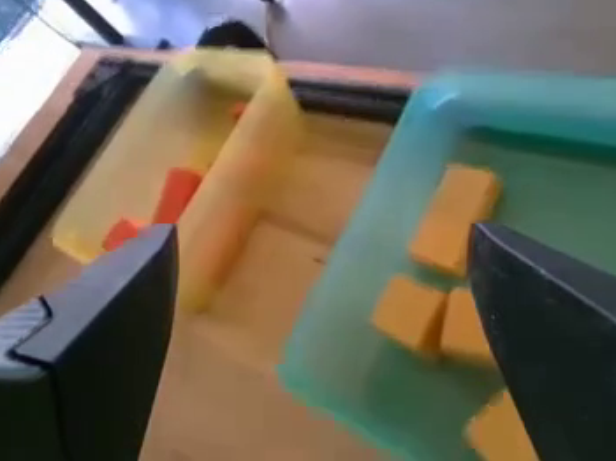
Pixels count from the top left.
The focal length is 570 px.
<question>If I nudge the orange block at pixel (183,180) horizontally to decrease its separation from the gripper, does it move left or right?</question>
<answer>right</answer>
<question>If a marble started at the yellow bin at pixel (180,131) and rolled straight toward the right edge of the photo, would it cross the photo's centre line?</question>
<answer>yes</answer>
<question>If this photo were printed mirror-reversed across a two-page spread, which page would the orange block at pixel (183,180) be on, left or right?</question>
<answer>right</answer>
